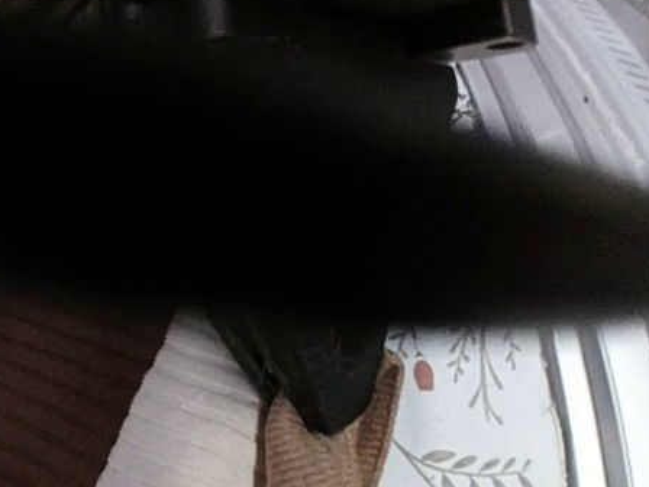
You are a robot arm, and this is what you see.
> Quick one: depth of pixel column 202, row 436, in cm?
Maybe 10.0cm.
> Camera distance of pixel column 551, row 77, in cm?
It's roughly 20.9cm from the lens.
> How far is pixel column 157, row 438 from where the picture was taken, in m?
That's 0.100m.
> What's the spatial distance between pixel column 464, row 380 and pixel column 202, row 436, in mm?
Somewhere around 68mm.
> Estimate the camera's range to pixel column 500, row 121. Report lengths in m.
I'd say 0.186m.
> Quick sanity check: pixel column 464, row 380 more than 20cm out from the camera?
no
